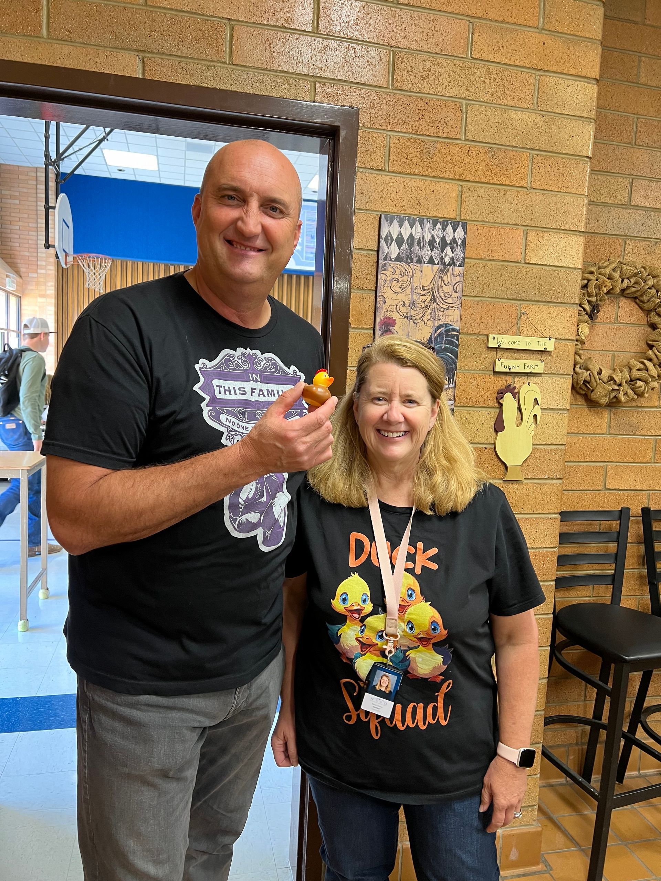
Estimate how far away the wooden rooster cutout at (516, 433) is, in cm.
197.0
